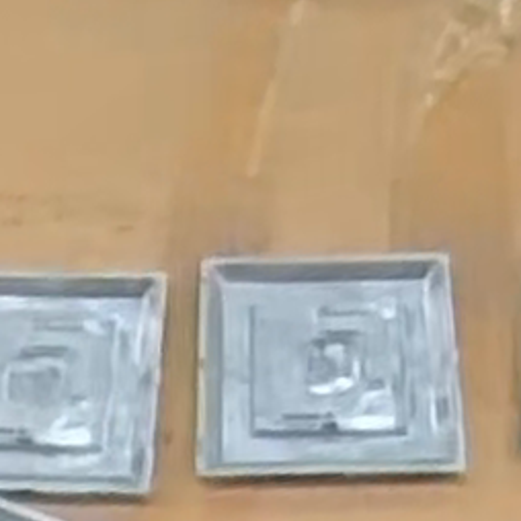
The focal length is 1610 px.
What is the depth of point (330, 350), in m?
0.571
